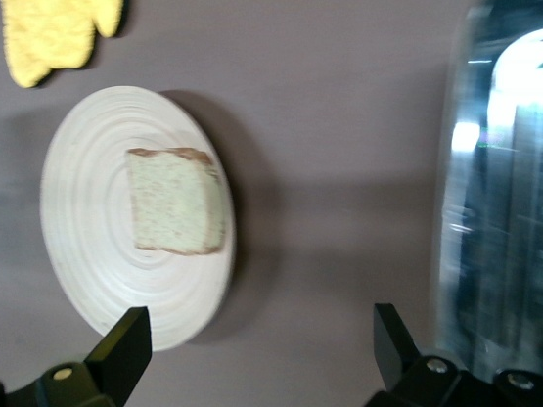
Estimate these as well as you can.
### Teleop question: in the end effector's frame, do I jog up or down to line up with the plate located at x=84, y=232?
Down

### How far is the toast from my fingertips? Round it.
About 25 cm

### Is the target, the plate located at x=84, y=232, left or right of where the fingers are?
Left

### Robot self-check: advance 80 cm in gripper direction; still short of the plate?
No

